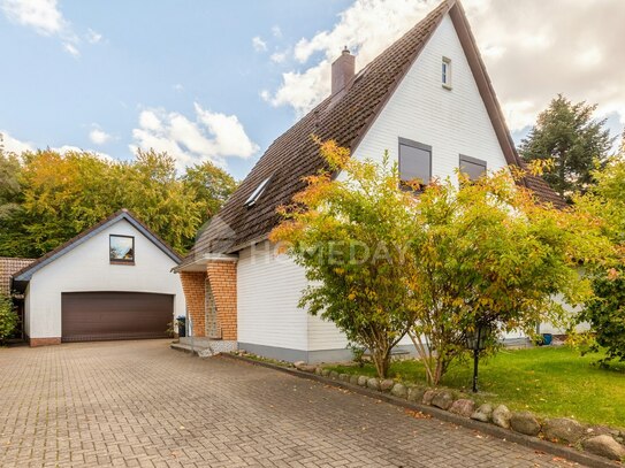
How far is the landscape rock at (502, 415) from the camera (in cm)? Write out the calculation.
Opposite edges: (502, 404), (502, 427)
Actual size ≈ 29.5 cm
Size in pixels = 427 − 404 = 23 px
Focal length ≈ 390 px
Depth = focal length × actual size ÷ size in pixels = 390 × 29.5 ÷ 23 = 500.2 cm
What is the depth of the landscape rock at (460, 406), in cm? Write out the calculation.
Opposite edges: (449, 408), (474, 408)
Actual size ≈ 34.2 cm
Size in pixels = 474 − 449 = 25 px
Depth = focal length × actual size ÷ size in pixels = 390 × 34.2 ÷ 25 = 533.5 cm
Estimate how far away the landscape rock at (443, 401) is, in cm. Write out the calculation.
Opposite edges: (431, 401), (452, 400)
Actual size ≈ 31.0 cm
Size in pixels = √((452 − 431)² + (401 − 400)²) = 21 px
Depth = focal length × actual size ÷ size in pixels = 390 × 31.0 ÷ 21 = 575.7 cm
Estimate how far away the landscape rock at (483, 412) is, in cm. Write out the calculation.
Opposite edges: (471, 413), (490, 419)
Actual size ≈ 25.6 cm
Size in pixels = √((490 − 471)² + (419 − 413)²) = 20 px
Depth = focal length × actual size ÷ size in pixels = 390 × 25.6 ÷ 20 = 499.2 cm
